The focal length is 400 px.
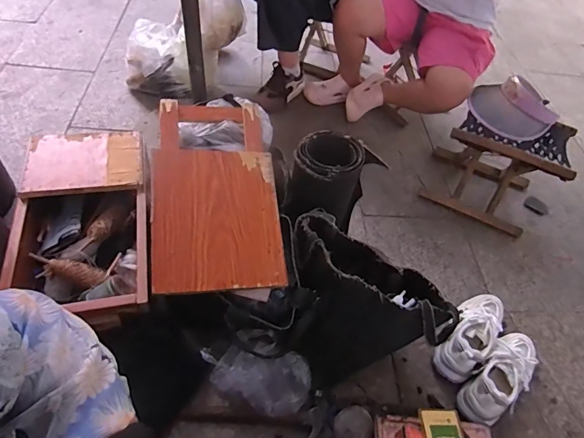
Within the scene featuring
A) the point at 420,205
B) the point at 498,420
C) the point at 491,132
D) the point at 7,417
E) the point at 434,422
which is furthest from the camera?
the point at 420,205

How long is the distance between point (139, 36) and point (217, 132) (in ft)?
1.922

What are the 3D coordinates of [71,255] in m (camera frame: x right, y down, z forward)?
(-0.432, 0.071, 0.776)

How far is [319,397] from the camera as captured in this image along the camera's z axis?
761 mm

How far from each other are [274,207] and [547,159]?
0.675 m

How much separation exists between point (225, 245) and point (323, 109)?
0.762 metres

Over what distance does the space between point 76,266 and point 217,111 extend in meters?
0.419

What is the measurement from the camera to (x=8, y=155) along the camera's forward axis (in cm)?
102.4

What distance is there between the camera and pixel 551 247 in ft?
3.455

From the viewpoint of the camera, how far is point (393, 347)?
75.5 centimetres

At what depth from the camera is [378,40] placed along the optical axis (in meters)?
1.180

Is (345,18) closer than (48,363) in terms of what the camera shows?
No

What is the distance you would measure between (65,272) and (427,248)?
0.824 meters

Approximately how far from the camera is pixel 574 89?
1.531 m

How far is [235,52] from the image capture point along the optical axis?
141.9cm

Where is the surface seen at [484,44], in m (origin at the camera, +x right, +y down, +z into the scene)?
(0.509, -0.459, 1.044)

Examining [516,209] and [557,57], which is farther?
[557,57]

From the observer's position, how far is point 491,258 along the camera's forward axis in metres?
1.021

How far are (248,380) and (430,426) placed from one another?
31.8cm

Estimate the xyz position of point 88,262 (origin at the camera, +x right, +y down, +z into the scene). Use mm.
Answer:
(-409, 88, 796)

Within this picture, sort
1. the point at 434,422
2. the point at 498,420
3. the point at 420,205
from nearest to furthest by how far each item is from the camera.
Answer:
the point at 434,422 < the point at 498,420 < the point at 420,205

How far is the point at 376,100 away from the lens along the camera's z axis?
1258 millimetres

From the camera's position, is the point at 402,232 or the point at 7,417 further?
the point at 402,232
